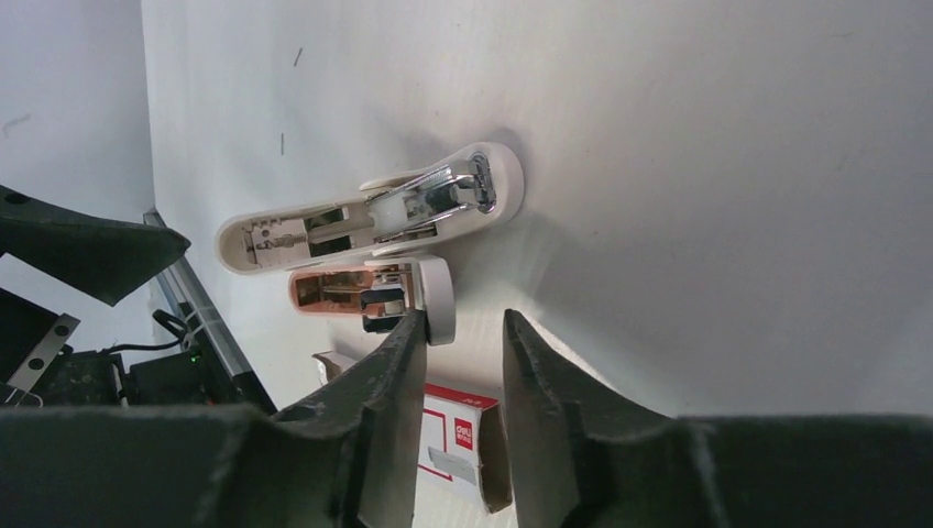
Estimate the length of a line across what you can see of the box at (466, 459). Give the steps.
Real size: about 3.9 cm
Edge pixels: (463, 497), (472, 394)
Size in pixels = sqrt((472 - 463)^2 + (497 - 394)^2) = 103 px
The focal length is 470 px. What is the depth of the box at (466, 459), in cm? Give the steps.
Distance = focal length * real size / size in pixels = 470 * 3.9 / 103 = 17.8 cm
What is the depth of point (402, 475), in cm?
9.0
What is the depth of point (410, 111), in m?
0.186
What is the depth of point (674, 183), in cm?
11.4
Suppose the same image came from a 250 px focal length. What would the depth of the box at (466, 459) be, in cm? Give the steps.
Distance = focal length * real size / size in pixels = 250 * 3.9 / 103 = 9.5 cm
